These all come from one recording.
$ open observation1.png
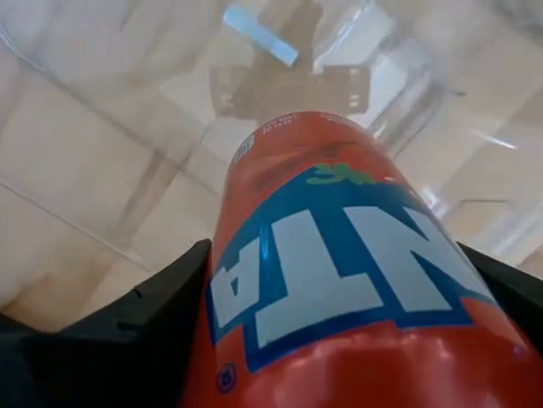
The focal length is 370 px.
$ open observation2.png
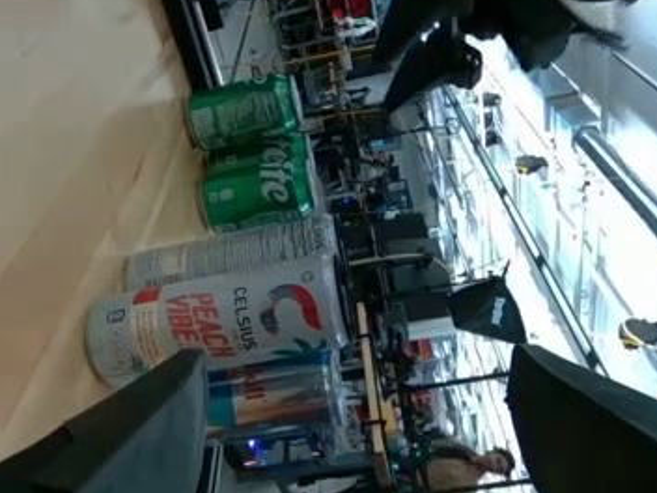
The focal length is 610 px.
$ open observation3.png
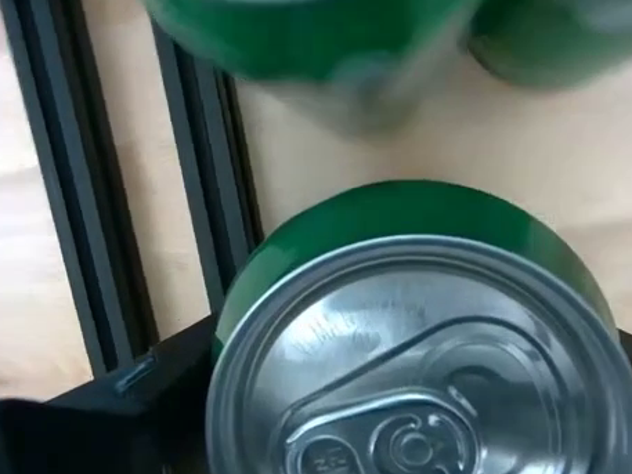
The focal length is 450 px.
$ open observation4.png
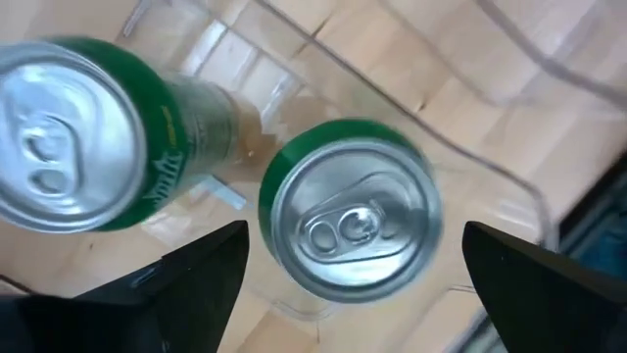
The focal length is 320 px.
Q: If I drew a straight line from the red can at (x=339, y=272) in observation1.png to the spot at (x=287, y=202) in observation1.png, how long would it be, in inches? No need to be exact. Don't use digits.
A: one inch
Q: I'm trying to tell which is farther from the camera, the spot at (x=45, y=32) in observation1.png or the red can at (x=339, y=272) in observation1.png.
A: the spot at (x=45, y=32) in observation1.png
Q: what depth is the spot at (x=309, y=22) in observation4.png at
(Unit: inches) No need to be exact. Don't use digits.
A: eight inches
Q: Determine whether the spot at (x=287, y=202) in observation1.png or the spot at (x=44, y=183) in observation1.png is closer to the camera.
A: the spot at (x=287, y=202) in observation1.png
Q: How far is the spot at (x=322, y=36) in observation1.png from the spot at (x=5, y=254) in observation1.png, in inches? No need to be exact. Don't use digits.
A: ten inches
